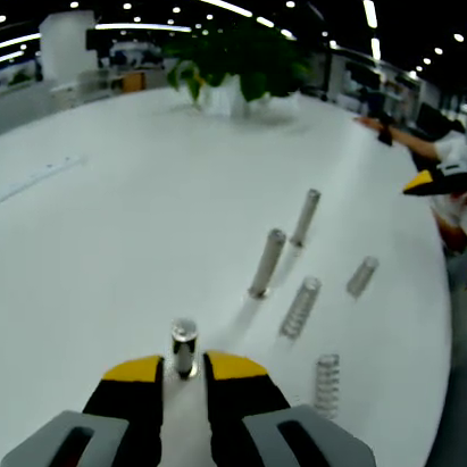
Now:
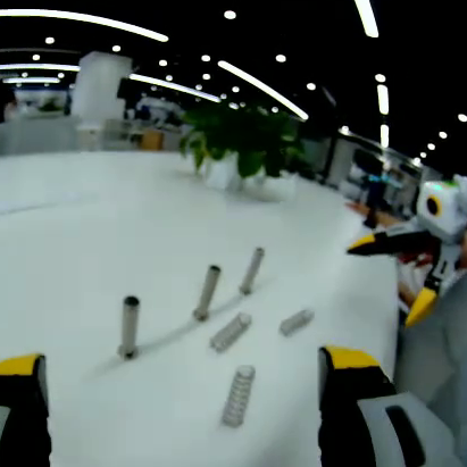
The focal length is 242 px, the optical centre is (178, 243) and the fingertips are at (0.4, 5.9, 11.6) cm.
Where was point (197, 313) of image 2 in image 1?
[254, 289]
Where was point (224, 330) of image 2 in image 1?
[293, 305]
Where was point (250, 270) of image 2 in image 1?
[303, 218]
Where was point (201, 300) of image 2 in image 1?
[260, 272]
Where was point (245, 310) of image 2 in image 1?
[310, 273]
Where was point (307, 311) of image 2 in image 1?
[369, 261]
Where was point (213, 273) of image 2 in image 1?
[274, 240]
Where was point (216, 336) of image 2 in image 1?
[287, 317]
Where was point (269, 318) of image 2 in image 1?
[333, 276]
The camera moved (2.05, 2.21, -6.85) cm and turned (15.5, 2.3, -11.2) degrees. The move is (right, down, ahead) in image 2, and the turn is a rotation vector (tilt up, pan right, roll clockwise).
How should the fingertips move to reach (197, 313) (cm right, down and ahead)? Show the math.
In image 1: (254, 289)
Lens distortion: small
Without the rotation = (254, 289) rotated by (-15.5, -2.3, 11.2) degrees = (233, 376)
Disparity in y = 376 − 313 = 63 px
Pixels from centre = 376 − 243 = 133 px
Depth = (focal length × move down − pixels from centre × move ahead) ÷ disparity = (242 × 2.21 − 133 × (-6.85)) ÷ 63 = (534.82 − (-911.05)) ÷ 63 = 1445.87 ÷ 63 = 23.0 cm
Right of the camera ≈ 1.8 cm
Down from the camera ≈ 6.9 cm
Offset = (right, down, depth) − fingertips = (1.8, 6.9, 23.0) − (0.4, 5.9, 11.6) = (1.4, 1.0, 11.4) cm
Between the fingers? no
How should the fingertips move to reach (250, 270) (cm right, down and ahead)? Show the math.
In image 1: (303, 218)
Lens distortion: too large to triangulate
Depth ≈ 26.4 cm
Right of the camera ≈ 8.2 cm
Down from the camera ≈ 3.1 cm
Offset = (right, down, depth) − fingertips = (8.2, 3.1, 26.4) − (0.4, 5.9, 11.6) = (7.8, -2.8, 14.8) cm
Between the fingers? no
